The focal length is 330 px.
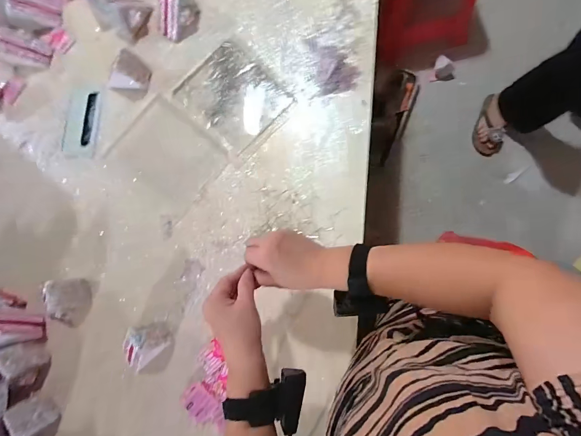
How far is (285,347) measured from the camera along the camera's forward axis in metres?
0.584

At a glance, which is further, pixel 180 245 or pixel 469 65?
pixel 469 65

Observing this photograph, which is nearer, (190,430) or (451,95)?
(190,430)

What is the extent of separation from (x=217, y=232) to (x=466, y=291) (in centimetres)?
45.3

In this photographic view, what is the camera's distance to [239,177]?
0.640 metres

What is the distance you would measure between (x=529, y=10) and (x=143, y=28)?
125.0cm

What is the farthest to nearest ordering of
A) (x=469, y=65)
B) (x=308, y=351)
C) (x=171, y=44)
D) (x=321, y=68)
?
(x=469, y=65) → (x=171, y=44) → (x=321, y=68) → (x=308, y=351)

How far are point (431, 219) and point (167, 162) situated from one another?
3.285ft

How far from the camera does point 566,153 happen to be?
3.964ft

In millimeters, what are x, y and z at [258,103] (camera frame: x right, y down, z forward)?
(-60, -224, 652)

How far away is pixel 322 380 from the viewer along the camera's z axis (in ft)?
1.854

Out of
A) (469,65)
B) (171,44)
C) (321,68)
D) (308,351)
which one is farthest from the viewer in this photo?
(469,65)

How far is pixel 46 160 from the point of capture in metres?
0.708

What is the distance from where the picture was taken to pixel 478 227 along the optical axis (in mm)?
1242

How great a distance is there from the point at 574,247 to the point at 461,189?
0.465 metres

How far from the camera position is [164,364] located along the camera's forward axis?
2.038ft

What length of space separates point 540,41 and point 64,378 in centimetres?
165.3

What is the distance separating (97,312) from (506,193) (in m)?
1.401

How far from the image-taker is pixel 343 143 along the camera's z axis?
61.4cm

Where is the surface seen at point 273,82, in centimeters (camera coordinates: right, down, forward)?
(-3.1, -26.7, 65.4)

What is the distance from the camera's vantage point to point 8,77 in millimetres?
741

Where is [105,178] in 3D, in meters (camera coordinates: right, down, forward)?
(-0.370, -0.080, 0.696)

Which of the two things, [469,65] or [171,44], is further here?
[469,65]
